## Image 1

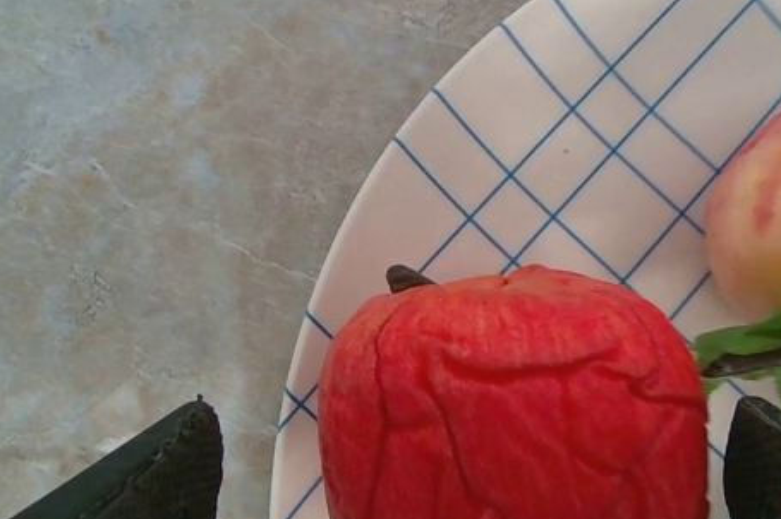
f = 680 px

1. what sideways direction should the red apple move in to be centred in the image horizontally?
left
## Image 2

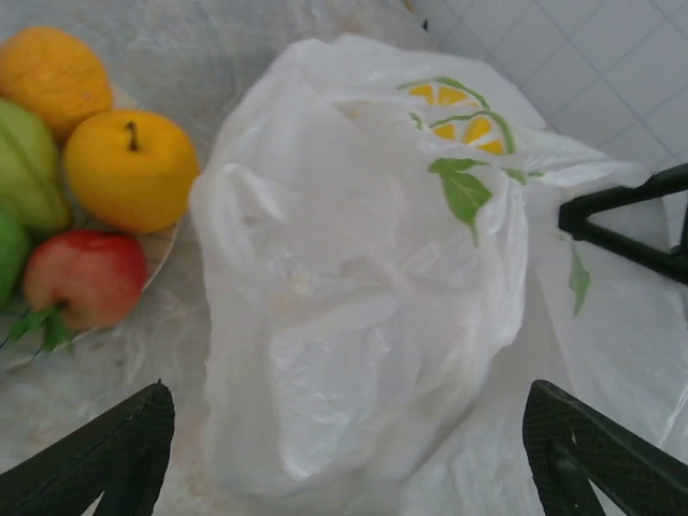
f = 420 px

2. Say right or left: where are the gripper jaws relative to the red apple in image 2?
right
